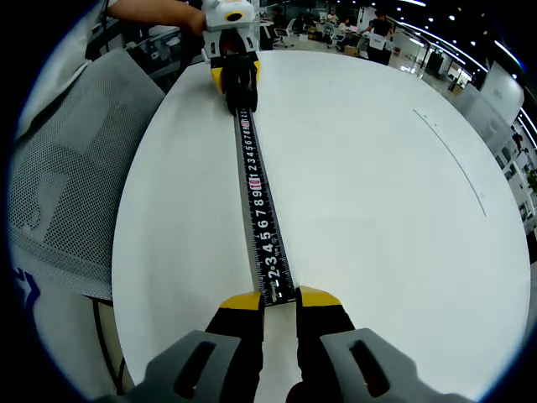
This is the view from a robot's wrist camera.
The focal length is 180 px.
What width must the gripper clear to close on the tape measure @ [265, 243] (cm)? Somewhere near 3 cm.
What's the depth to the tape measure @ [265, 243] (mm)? It's roughly 130 mm from the lens.
